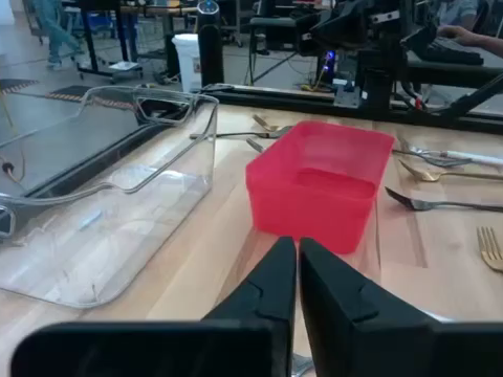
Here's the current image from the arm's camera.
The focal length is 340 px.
Question: Reading the objects left to right like words in a sentence, does the dark utensil at (417,204) come before or after the fork at (495,257)?
Answer: Before.

Question: In a mirrored, selfie-style preview of this shot, which way from the dark utensil at (417,204) is the fork at (495,257): left or right?
Answer: Left.

